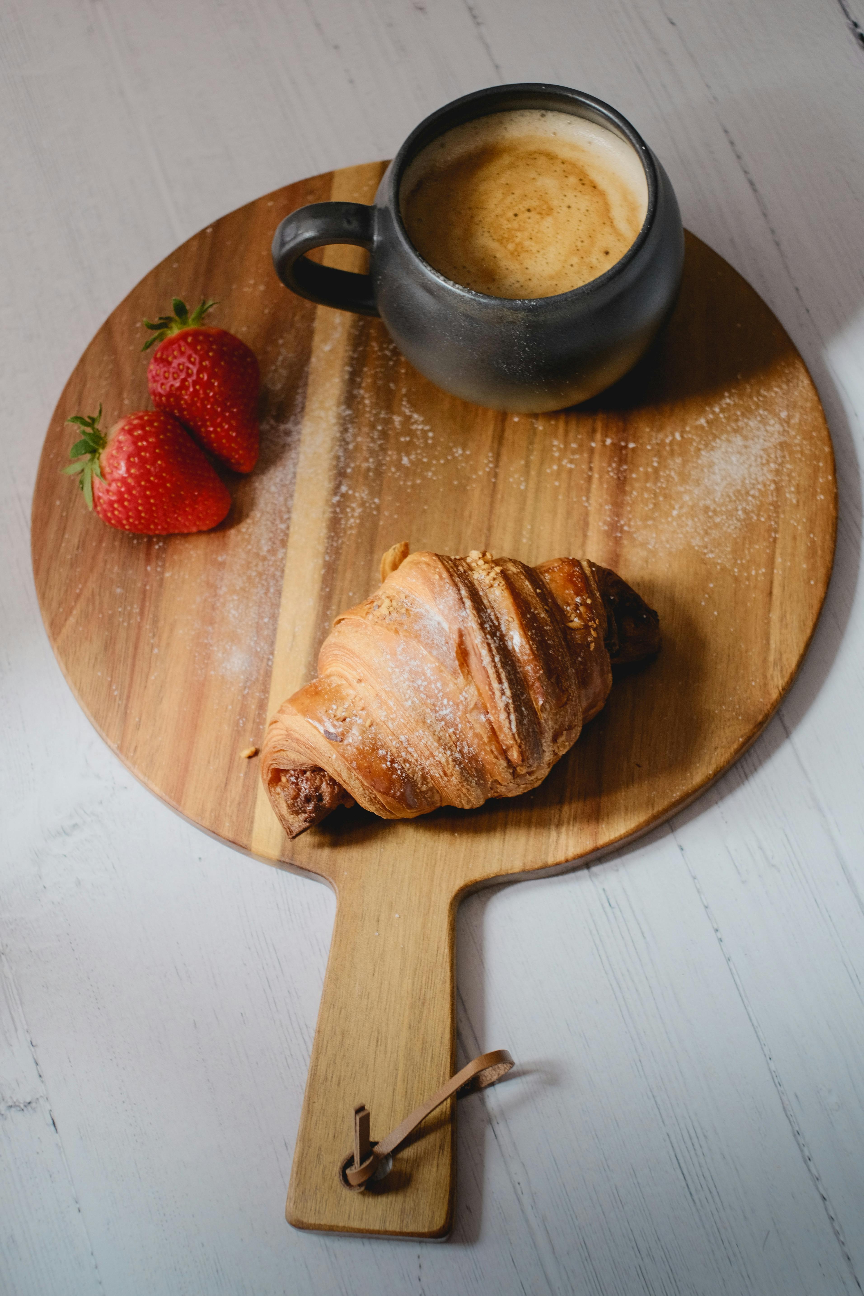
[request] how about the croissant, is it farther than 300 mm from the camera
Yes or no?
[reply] Yes
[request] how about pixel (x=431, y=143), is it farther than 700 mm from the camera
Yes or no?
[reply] No
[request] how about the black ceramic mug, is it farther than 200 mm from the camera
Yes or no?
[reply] Yes
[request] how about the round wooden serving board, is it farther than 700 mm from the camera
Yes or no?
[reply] No
